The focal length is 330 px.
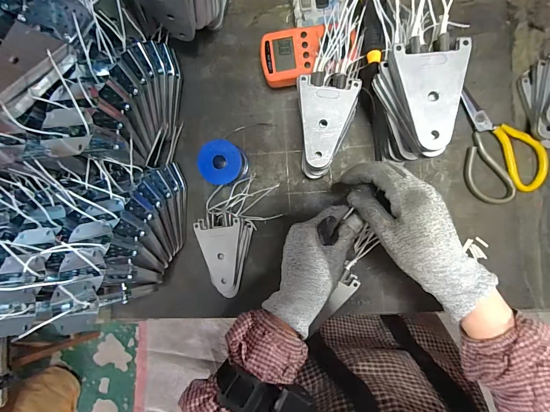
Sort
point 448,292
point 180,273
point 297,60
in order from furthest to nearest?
point 180,273, point 297,60, point 448,292

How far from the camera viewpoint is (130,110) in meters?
0.383

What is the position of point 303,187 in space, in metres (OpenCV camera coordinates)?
(0.045, -0.029, 0.513)

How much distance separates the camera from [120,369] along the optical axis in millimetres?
1355

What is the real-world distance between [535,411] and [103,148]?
48.2 cm

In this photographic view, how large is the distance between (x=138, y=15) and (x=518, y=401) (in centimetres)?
58.0

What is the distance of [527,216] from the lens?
1.573 feet

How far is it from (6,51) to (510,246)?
0.668m

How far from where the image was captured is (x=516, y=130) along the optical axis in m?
0.471

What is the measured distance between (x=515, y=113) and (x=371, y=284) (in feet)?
1.082

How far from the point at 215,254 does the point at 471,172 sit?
1.308 ft

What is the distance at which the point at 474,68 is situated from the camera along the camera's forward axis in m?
0.474

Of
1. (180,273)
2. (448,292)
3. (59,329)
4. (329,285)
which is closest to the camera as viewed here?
(448,292)

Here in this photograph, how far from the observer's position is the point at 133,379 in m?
1.350

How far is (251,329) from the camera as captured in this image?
338mm

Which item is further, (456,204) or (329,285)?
(456,204)

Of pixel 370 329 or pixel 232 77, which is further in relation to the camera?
pixel 370 329

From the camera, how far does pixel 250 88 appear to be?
1.692ft

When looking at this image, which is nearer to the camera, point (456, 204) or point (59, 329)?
point (456, 204)

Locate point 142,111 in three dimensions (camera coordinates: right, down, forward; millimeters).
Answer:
(-167, -120, 412)

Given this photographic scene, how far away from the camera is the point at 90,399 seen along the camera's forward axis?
1394 mm

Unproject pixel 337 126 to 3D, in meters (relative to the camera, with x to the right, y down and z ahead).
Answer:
(0.071, -0.091, 0.374)

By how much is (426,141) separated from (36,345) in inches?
55.08
